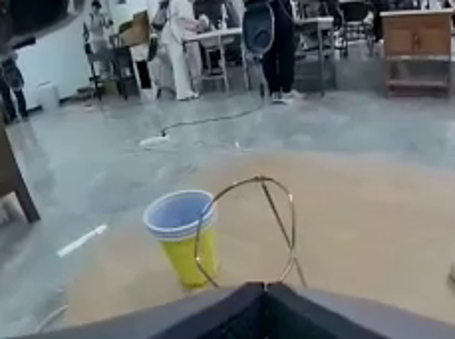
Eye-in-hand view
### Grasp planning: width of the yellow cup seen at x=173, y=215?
about 5.3 centimetres

